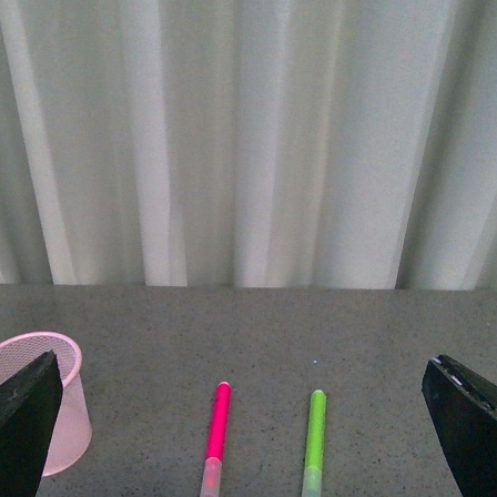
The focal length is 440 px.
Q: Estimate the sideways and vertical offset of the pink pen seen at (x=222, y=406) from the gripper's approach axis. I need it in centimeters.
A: 1.5 centimeters right, then 26.8 centimeters down
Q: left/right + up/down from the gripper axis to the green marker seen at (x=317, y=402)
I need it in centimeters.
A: 11.1 centimeters right, then 27.0 centimeters down
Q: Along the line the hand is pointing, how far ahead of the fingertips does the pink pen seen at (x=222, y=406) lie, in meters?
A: 0.235 meters
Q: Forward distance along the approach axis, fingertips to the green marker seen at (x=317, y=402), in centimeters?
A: 24.3 centimeters
